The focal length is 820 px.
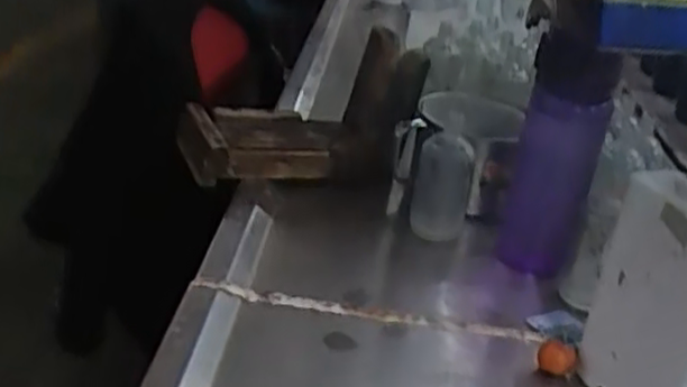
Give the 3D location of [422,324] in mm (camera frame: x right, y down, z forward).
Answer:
(64, 105, 658)

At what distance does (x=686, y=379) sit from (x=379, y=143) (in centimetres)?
45.3

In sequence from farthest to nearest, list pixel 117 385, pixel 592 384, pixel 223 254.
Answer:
pixel 117 385, pixel 223 254, pixel 592 384

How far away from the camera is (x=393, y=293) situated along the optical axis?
721 mm

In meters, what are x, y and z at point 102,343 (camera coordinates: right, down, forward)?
(-0.419, 0.263, 1.470)

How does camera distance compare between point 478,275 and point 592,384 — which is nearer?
point 592,384

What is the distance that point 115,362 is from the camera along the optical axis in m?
1.451

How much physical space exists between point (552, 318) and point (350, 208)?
25.0 cm

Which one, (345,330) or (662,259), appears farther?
(345,330)

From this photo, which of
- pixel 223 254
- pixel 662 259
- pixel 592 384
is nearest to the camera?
pixel 662 259

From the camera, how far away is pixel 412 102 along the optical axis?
84.9 cm

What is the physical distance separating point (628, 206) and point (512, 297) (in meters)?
0.186

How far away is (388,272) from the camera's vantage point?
737 mm

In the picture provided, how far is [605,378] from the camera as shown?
23.13 inches

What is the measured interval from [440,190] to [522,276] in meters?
0.110

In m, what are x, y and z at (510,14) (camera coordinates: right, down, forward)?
(0.331, -0.356, 1.618)

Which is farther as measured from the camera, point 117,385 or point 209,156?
point 117,385

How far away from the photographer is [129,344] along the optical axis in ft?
4.716

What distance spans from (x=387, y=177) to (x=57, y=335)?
0.911 m

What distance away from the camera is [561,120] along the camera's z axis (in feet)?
2.342

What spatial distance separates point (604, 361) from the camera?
0.591 m

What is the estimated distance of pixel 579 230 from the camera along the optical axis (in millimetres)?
717

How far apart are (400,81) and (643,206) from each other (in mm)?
388
